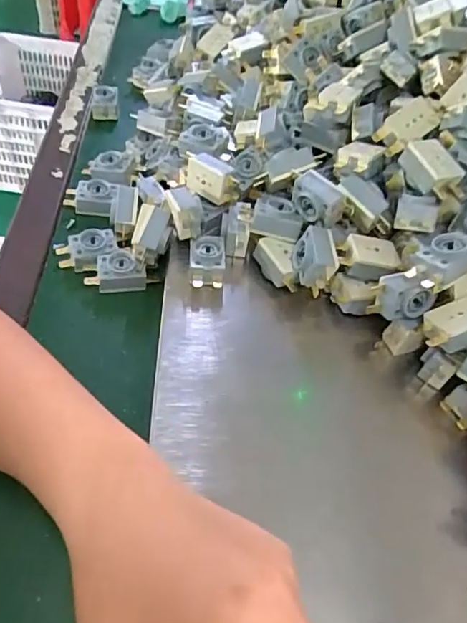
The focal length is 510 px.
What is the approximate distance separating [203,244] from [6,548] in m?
0.235

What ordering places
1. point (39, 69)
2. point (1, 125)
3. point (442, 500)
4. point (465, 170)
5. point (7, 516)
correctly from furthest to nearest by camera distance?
point (39, 69) → point (1, 125) → point (465, 170) → point (442, 500) → point (7, 516)

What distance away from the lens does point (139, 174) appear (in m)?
0.465

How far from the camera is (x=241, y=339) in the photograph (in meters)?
0.366

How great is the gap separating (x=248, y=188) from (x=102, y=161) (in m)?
0.147

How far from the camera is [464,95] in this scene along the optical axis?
39.7 cm

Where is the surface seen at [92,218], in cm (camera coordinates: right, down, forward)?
(-12.7, -8.4, 45.2)

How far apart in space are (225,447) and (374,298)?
143 mm

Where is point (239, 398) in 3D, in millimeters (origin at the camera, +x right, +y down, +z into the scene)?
(3, 57, 338)

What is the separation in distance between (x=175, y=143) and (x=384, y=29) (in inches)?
8.36

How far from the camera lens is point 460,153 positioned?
1.227 feet

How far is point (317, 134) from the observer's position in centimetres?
43.2

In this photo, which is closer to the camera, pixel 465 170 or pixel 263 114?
pixel 465 170

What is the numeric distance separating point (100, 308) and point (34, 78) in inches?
69.51

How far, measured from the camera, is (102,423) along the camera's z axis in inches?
9.74

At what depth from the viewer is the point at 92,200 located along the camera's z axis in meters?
0.440

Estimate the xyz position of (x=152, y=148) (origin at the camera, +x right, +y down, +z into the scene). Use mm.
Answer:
(-76, -152, 478)

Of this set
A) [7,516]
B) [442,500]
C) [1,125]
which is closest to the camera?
[7,516]

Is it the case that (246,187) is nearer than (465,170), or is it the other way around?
(465,170)

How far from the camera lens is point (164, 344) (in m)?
0.350

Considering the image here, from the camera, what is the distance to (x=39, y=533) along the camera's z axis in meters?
0.285

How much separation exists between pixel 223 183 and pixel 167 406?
0.174 meters

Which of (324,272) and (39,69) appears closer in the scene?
(324,272)
